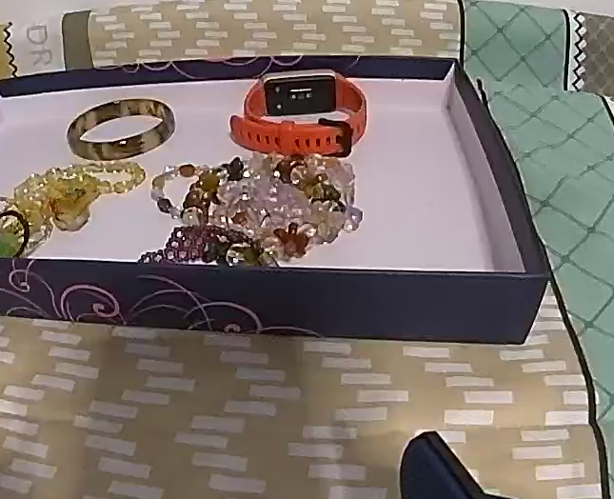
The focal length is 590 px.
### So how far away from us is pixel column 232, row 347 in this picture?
Around 200 mm

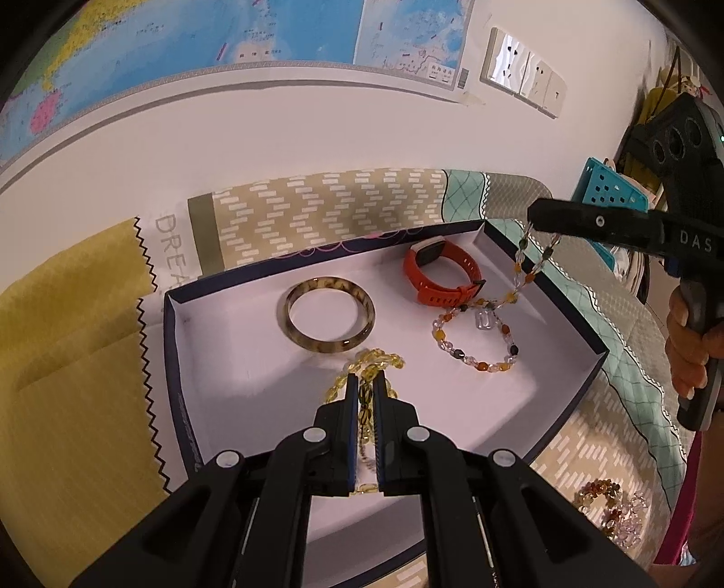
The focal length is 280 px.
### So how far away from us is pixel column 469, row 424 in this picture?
Around 153 mm

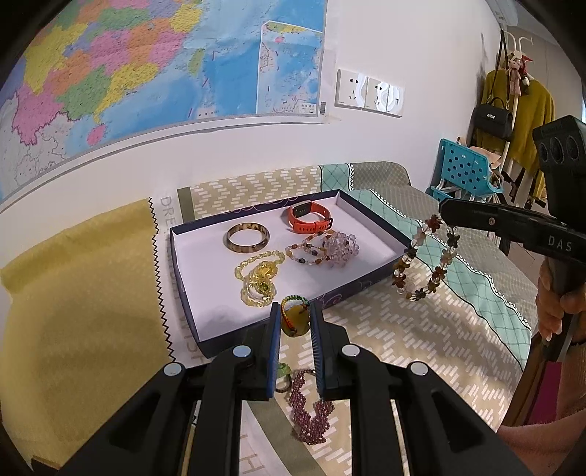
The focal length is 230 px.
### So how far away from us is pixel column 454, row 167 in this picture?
Around 680 mm

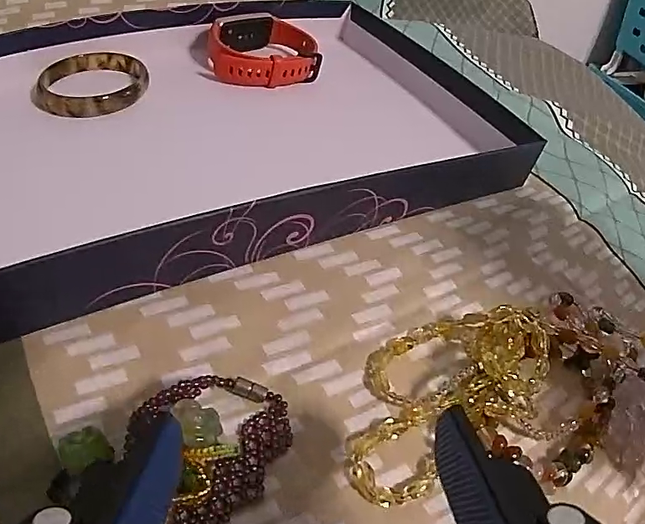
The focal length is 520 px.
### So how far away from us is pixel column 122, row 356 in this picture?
Around 150 mm

